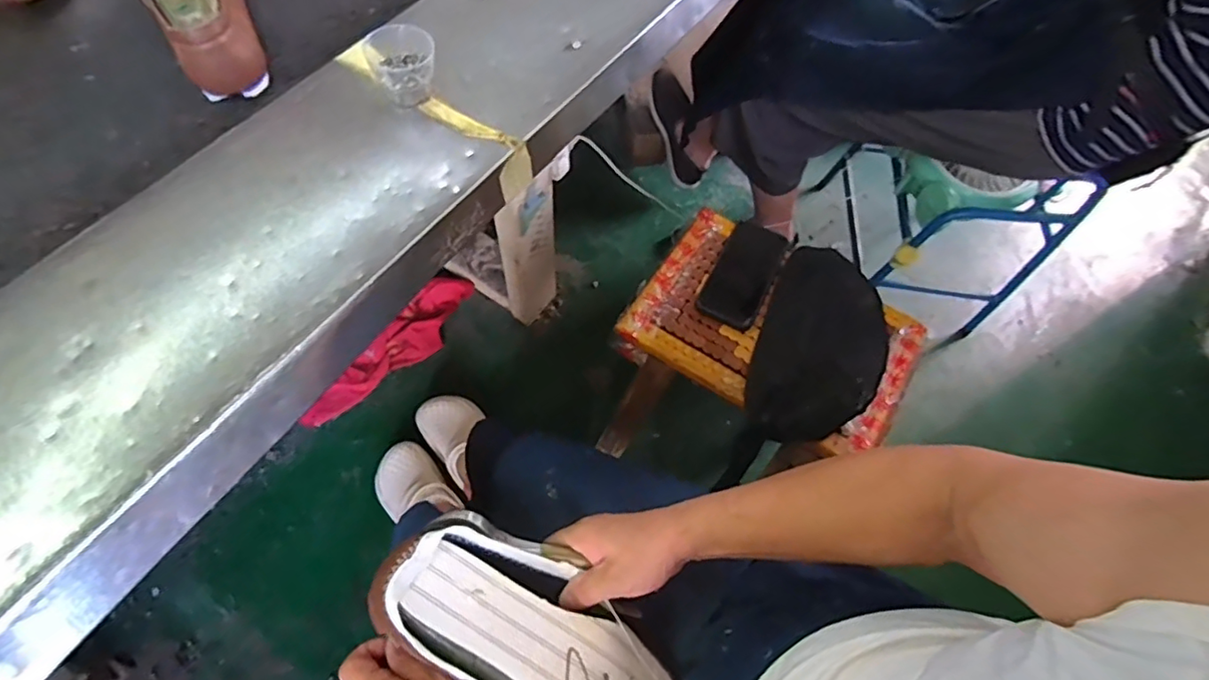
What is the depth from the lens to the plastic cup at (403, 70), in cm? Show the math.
Edges: (398, 23), (399, 106)
Real span across the line of sight ≈ 8.1 cm
Span in the image = sqrt((399 - 398)^2 + (106 - 23)^2) = 83 px
Focal length ≈ 580 px
Depth = focal length * real span / span in the image = 580 * 8.1 / 83 = 56.6 cm
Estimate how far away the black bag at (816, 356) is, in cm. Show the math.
Edges: (838, 251), (777, 441)
Real span across the line of sight ≈ 24.6 cm
Span in the image = sqrt((838 - 777)^2 + (441 - 251)^2) = 200 px
Depth = focal length * real span / span in the image = 580 * 24.6 / 200 = 71.3 cm
